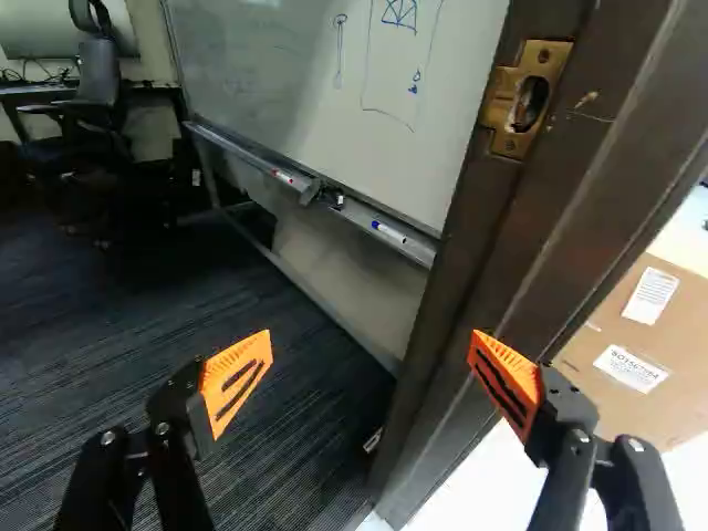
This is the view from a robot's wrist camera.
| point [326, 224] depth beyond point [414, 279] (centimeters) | 28.8 |
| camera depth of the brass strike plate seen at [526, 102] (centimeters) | 17.7 |
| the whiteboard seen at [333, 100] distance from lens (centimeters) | 70.3 |
